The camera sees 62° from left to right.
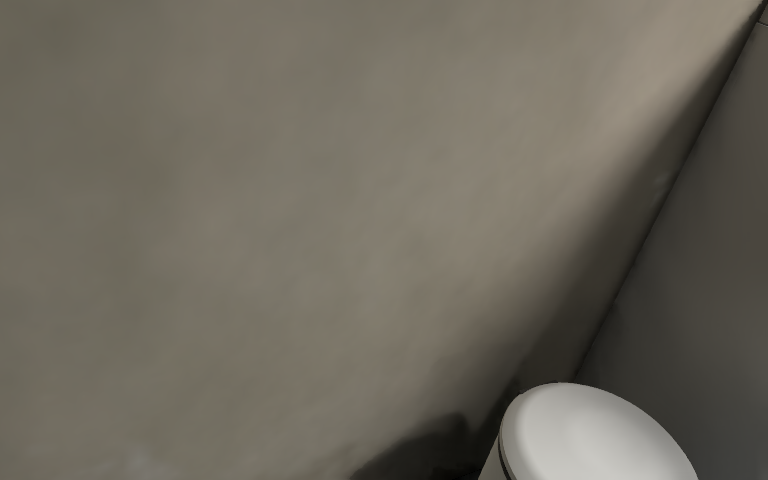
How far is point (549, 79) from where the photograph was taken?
0.69 meters

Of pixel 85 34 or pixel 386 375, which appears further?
pixel 386 375

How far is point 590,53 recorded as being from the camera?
0.70m

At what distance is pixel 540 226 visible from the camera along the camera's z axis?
33.07 inches

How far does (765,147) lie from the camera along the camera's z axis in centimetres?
81.3

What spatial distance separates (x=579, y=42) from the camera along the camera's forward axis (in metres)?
0.68

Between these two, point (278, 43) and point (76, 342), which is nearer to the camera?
point (278, 43)

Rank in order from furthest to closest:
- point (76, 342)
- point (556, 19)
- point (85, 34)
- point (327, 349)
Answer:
point (327, 349)
point (556, 19)
point (76, 342)
point (85, 34)

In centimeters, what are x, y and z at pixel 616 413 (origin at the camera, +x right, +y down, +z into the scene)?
(29.5, 22.0, 81.7)

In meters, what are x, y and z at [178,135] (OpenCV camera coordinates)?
(-0.169, -0.086, 0.529)

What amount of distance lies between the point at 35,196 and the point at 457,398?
68.5cm

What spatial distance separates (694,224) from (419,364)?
43.7cm

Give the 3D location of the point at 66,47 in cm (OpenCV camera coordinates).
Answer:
(-22.3, -13.5, 45.2)

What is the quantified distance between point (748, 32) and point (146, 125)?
737mm

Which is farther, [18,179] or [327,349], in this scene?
[327,349]

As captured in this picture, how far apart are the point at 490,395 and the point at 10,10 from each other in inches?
33.33

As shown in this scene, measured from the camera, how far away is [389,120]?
624 mm

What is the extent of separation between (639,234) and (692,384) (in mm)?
232

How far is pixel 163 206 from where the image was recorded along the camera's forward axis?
561mm

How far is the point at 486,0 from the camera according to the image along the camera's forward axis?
597 millimetres

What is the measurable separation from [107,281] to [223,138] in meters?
0.17

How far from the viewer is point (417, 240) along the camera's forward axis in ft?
2.44

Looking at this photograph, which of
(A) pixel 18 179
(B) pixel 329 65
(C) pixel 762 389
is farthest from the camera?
(C) pixel 762 389
